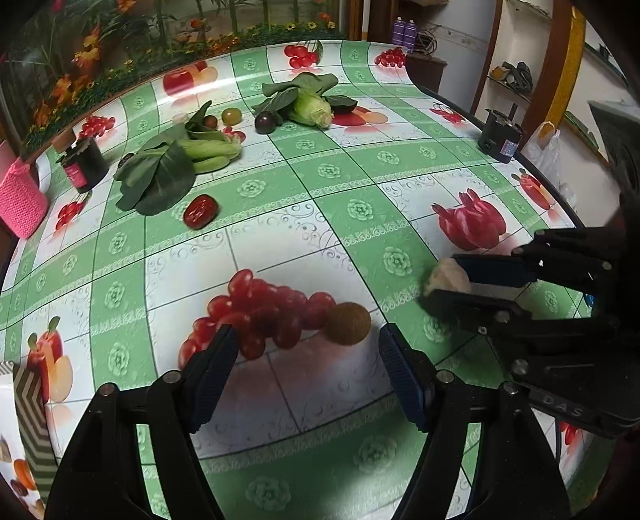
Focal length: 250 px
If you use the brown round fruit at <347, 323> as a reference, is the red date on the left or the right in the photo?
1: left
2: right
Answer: 1
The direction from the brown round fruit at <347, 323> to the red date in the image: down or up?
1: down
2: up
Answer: 2
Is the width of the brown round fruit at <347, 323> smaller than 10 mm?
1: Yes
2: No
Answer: 2
